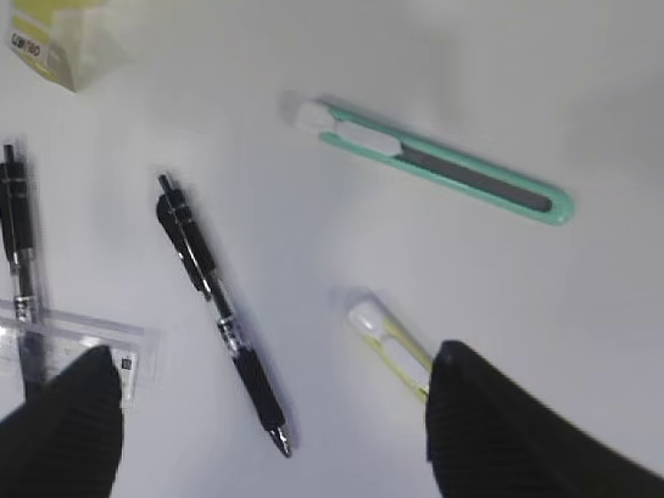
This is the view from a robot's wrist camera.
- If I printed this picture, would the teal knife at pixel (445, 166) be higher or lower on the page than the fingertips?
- Higher.
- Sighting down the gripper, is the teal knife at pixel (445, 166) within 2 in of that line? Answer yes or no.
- No.
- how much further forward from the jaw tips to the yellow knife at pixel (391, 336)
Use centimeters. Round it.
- 13 cm.
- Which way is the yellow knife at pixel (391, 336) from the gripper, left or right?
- Right.
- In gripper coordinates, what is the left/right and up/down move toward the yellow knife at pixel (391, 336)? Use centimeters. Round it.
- 6 cm to the right / 8 cm down.
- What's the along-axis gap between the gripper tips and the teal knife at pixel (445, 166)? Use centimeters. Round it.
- 15 cm.
